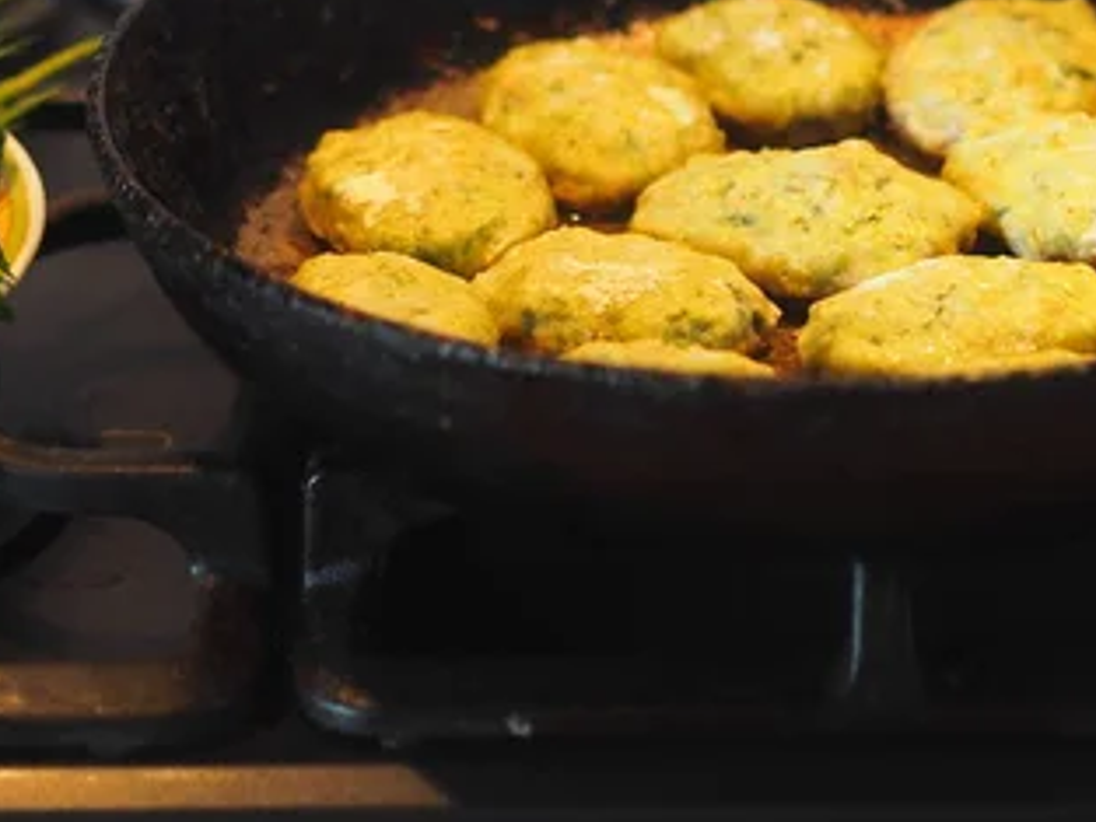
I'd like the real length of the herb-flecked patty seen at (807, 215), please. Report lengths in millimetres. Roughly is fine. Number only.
70
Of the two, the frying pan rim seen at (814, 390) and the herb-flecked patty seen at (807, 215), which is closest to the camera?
frying pan rim
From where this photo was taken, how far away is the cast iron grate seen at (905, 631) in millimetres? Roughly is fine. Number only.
692
